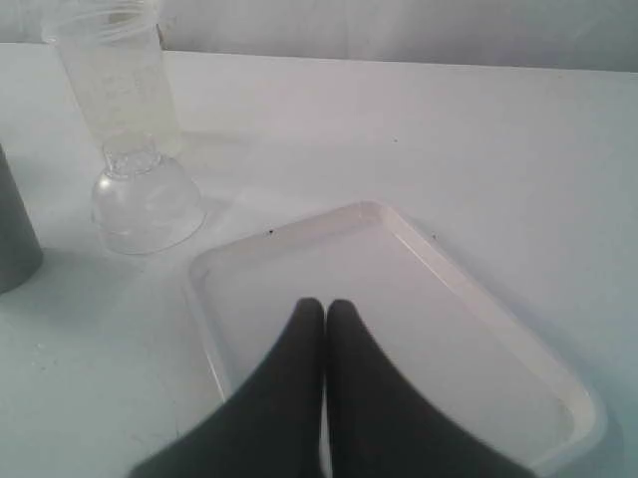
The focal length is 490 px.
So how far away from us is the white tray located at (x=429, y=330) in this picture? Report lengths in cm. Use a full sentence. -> Seen from the camera, the white tray located at (x=429, y=330) lies at a depth of 31.8 centimeters.
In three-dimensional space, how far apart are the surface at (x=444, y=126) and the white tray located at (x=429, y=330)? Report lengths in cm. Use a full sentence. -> The Euclidean distance from the surface at (x=444, y=126) to the white tray located at (x=429, y=330) measures 30.3 centimeters.
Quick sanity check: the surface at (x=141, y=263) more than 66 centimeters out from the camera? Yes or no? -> no
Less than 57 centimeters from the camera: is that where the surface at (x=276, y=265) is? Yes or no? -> yes
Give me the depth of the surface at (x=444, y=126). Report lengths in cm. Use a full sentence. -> The camera sees the surface at (x=444, y=126) at a depth of 55.4 centimeters.
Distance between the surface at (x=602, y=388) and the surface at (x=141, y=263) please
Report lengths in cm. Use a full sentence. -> Measured point to point, the surface at (x=602, y=388) and the surface at (x=141, y=263) are 32.5 centimeters apart.
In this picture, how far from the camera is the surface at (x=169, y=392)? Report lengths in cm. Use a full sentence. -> The estimated depth of the surface at (x=169, y=392) from the camera is 29.2 centimeters.
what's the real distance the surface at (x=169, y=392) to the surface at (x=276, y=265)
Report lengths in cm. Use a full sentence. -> The straight-line distance between the surface at (x=169, y=392) and the surface at (x=276, y=265) is 12.3 centimeters.
